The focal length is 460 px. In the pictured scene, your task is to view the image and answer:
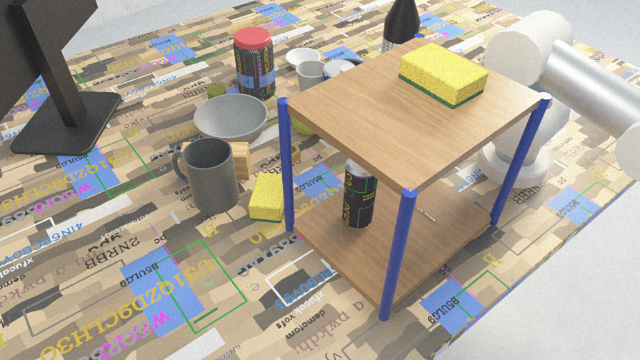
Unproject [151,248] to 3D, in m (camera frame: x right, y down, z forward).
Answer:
(-0.286, 0.116, 0.789)

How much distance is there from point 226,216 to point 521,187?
1.834 feet

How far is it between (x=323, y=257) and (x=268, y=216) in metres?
0.13

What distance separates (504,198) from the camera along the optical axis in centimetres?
78.2

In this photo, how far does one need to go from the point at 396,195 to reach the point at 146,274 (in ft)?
1.49

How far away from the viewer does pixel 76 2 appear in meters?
1.03

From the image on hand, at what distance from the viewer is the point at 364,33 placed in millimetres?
1338

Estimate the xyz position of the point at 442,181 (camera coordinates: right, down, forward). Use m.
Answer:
(0.234, 0.003, 0.888)

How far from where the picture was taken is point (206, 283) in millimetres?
740

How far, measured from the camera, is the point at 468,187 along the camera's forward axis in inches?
35.42

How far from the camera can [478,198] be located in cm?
88.0

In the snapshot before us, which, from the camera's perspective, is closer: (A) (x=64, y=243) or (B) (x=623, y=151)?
(B) (x=623, y=151)

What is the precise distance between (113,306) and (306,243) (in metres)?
0.32

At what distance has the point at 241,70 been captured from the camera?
103.6cm

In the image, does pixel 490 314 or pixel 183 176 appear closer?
pixel 183 176

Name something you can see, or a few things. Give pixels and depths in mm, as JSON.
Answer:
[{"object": "bowl", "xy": [231, 118], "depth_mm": 1023}, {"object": "jar", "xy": [254, 62], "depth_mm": 1013}, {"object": "sponge", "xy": [267, 198], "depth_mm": 818}, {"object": "can", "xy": [358, 196], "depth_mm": 742}]

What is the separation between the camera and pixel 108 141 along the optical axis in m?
0.99

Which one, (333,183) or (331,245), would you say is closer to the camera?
(331,245)
